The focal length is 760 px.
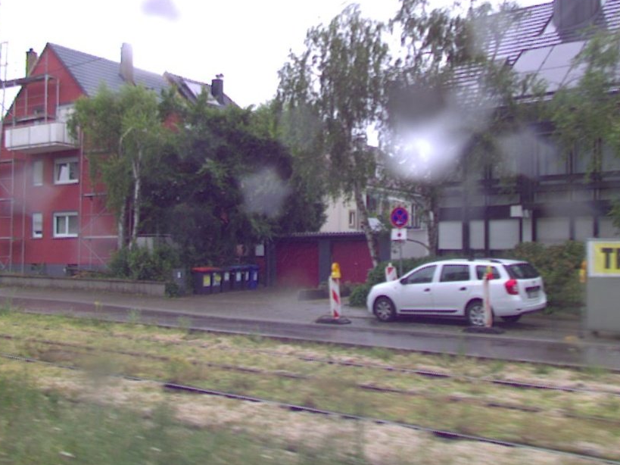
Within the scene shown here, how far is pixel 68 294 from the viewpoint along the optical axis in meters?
33.0

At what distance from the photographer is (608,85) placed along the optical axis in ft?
60.4

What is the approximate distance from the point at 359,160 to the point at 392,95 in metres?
5.04

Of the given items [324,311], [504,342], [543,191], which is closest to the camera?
[504,342]

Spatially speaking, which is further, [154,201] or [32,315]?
[154,201]

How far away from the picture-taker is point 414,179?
79.1ft

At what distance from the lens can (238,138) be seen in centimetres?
3128

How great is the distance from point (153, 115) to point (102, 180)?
381 cm

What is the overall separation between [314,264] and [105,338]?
19832 millimetres

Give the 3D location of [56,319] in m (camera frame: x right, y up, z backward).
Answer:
(-6.13, -2.04, -18.08)

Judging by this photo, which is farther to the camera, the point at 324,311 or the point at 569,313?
the point at 324,311

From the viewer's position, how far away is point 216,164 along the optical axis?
30726 millimetres

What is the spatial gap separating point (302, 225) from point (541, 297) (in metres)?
20.7

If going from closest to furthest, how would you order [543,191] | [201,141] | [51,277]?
[543,191] < [201,141] < [51,277]

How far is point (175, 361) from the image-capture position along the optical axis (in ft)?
38.9

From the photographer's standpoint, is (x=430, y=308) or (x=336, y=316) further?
(x=336, y=316)

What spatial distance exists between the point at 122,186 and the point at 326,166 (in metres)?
8.96

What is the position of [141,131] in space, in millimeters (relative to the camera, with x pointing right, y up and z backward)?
(-6903, 4040, -30880)

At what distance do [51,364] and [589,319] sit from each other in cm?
1310

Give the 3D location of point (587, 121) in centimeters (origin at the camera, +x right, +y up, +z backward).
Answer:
(755, 293, -2073)

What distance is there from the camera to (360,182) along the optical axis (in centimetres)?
2317

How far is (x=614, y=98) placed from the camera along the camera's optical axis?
18.2m

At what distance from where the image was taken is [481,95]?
2191cm
